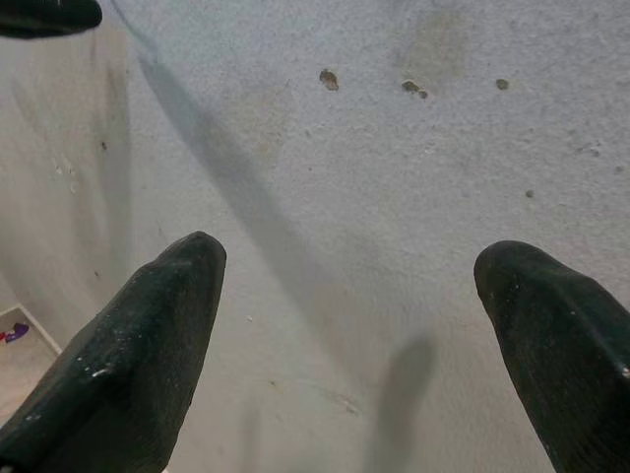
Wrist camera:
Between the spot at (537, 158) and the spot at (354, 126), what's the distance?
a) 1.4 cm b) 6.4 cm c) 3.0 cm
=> b) 6.4 cm
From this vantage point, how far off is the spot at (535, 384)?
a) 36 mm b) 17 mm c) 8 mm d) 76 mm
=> d) 76 mm
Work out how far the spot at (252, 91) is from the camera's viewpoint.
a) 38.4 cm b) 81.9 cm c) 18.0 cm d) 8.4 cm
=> c) 18.0 cm
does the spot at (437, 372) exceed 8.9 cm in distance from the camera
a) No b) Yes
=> b) Yes
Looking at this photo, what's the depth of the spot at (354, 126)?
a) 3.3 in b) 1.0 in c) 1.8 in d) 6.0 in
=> d) 6.0 in
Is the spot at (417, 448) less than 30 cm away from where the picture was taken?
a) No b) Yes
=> b) Yes
